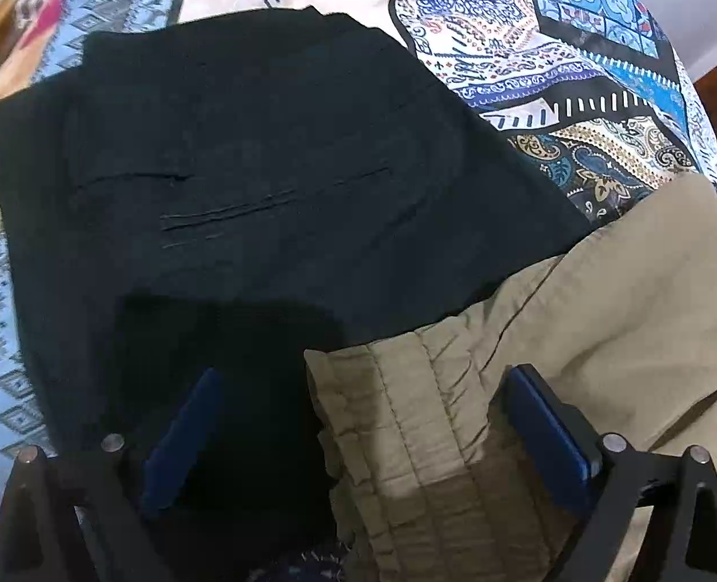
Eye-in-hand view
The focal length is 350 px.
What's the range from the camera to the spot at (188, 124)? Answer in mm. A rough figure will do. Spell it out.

One hundred twenty-seven millimetres.

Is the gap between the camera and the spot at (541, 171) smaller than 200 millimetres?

Yes.

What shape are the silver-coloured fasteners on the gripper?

Round

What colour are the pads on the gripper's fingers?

Dark blue

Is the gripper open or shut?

The gripper is open, with its two fingers spread apart.

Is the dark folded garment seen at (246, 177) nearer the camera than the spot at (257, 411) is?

No.

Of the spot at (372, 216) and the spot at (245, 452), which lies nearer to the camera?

The spot at (245, 452).

